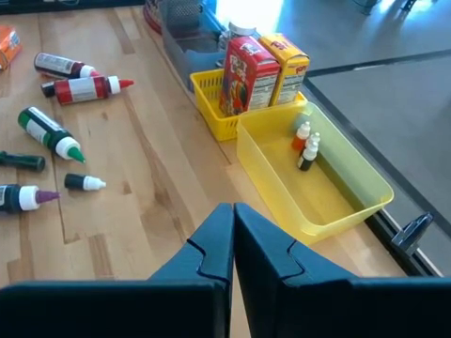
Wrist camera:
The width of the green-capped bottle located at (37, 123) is 3.1 centimeters.
